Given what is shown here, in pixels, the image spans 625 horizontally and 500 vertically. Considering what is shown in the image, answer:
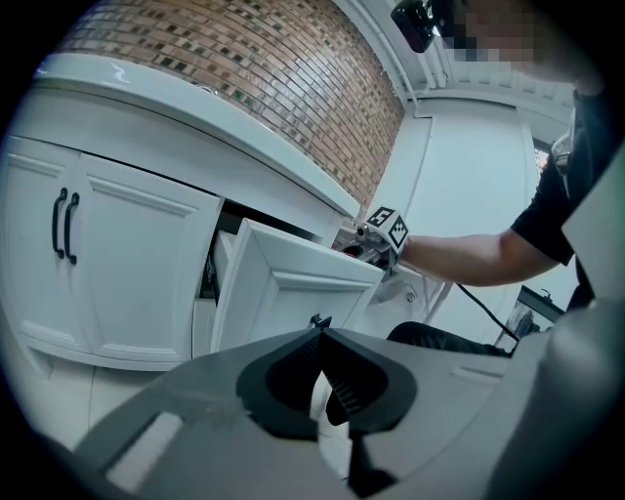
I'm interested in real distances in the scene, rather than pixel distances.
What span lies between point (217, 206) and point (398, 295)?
30.45 inches

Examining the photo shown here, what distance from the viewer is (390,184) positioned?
1234 millimetres

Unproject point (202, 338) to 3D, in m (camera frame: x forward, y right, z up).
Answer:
(0.300, -0.298, -0.228)

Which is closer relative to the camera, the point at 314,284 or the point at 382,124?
the point at 314,284

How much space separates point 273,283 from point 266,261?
26 millimetres

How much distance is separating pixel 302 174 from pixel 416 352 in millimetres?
324

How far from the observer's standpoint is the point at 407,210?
1.088 metres

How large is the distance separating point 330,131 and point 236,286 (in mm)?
1073

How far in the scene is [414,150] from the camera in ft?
3.627

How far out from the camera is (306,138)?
2.384 ft

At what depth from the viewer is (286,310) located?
163 mm

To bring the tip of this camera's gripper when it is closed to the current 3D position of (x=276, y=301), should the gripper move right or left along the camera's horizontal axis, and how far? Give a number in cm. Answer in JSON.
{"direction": "left", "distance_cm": 4.8}

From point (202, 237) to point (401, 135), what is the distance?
6.355 ft

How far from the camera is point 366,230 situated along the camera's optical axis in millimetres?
307

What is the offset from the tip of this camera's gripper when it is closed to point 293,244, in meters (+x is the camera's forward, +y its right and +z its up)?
(0.018, -0.027, 0.060)

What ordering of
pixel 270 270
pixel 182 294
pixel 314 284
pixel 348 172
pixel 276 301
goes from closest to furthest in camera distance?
pixel 270 270
pixel 276 301
pixel 314 284
pixel 182 294
pixel 348 172

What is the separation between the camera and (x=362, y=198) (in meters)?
1.240

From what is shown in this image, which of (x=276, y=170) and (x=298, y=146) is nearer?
(x=276, y=170)

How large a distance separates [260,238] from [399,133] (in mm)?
1954

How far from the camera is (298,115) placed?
0.639 meters

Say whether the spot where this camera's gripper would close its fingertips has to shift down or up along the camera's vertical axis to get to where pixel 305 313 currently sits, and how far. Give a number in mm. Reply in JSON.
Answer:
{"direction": "down", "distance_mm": 30}

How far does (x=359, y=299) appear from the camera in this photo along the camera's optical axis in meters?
0.282

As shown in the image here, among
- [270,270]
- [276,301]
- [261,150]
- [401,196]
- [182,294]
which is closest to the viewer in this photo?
[270,270]

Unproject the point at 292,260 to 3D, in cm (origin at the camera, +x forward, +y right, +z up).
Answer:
(13.4, -2.1, -0.8)

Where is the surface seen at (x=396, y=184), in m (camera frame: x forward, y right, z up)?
(1.188, 0.749, 0.628)

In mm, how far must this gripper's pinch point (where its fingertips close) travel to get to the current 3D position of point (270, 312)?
66

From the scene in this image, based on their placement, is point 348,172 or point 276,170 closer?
point 276,170
